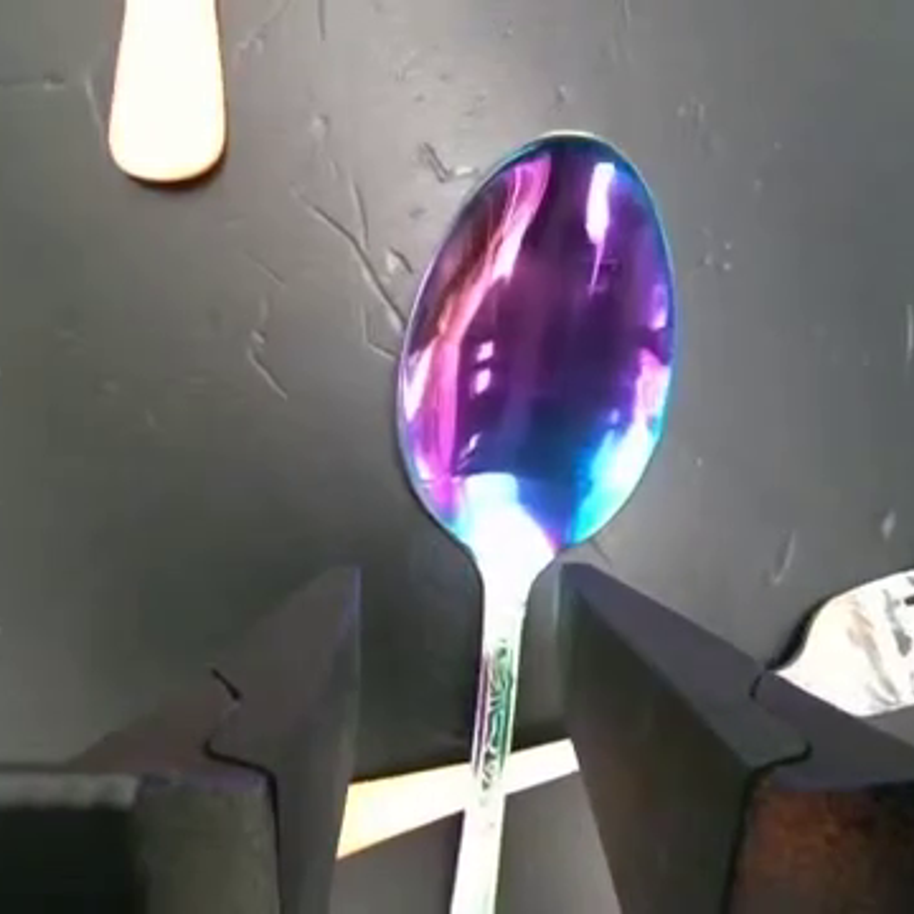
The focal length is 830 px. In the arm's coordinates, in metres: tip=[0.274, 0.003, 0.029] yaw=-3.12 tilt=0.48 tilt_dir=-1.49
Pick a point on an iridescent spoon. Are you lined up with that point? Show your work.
Iridescent spoon: at (534, 371)
Going straight down, the gripper lands at: (448, 587)
Gap right in the picture ≈ 0.012 m
Gap up in the picture ≈ 0.034 m
Picture right, in the arm's axes = (cos(yaw), sin(yaw)) = (cos(-3.12), sin(-3.12)) = (-1.000, -0.022)
Picture up, in the arm's axes = (-sin(yaw), cos(yaw)) = (0.022, -1.000)
Move = gap right × picture right + gap up × picture up = 0.012 × (-1.000, -0.022) + 0.034 × (0.022, -1.000) = (-0.011, -0.034) m
New position = tip + move = (0.274, 0.003) + (-0.011, -0.034) = (0.263, -0.031) m
Distance to move = √((-0.011)² + (-0.034)²) = 0.036 m
Lined up (within 0.02 m)? 0.036 ≥ 0.02, so no
